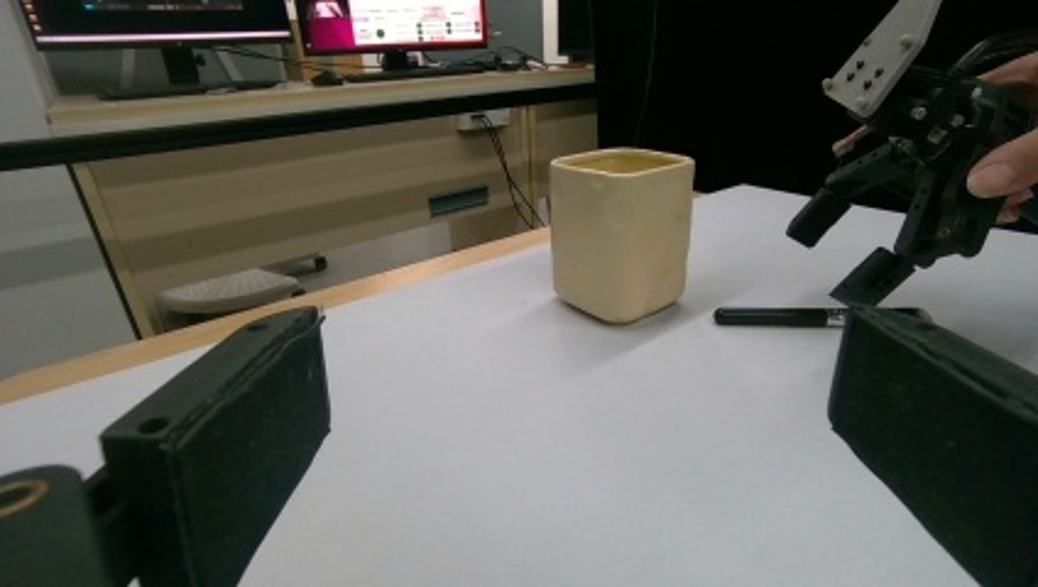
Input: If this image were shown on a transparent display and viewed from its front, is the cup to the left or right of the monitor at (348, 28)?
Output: Right.
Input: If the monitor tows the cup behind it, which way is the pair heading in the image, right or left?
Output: Left.
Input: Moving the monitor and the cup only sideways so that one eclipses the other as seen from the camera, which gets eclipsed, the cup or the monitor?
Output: The monitor.
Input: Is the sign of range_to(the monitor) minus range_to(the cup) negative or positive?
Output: Positive.
